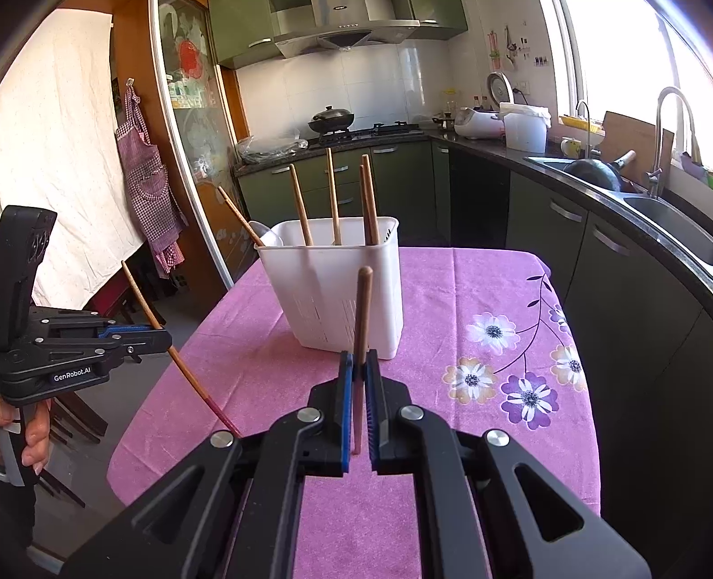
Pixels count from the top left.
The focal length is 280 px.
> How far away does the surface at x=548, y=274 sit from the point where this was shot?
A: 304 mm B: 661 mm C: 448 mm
C
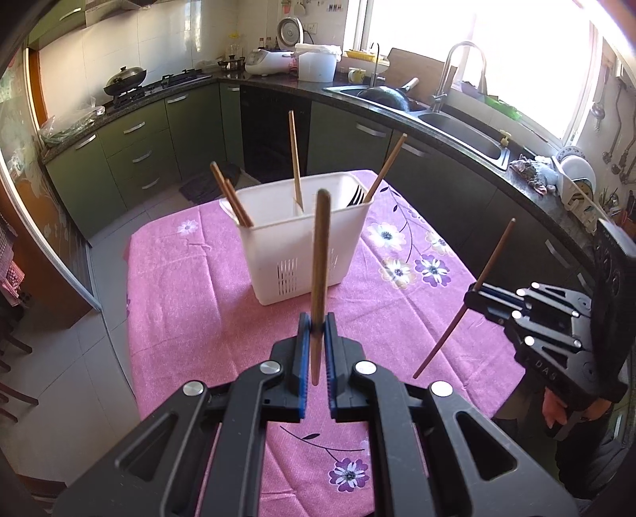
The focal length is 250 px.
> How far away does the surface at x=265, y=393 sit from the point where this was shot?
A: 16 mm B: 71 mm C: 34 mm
B
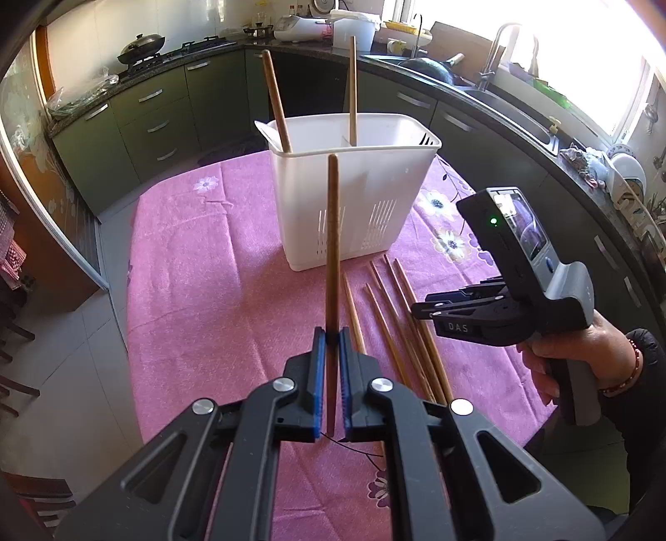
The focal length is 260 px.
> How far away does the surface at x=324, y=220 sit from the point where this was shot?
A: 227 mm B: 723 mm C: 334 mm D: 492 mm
A
